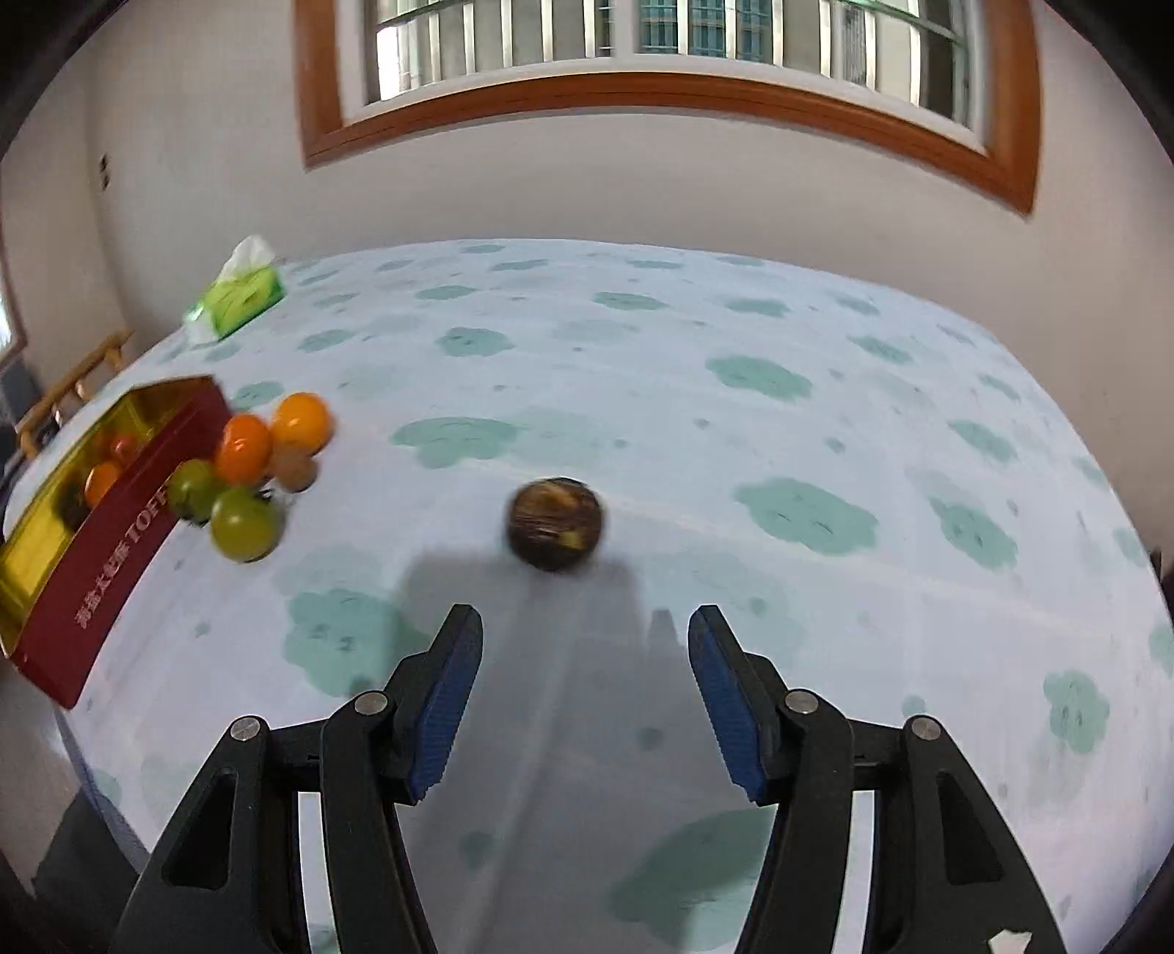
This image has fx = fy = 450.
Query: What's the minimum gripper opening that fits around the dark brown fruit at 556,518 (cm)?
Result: 3.5 cm.
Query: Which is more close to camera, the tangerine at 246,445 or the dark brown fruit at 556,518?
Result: The dark brown fruit.
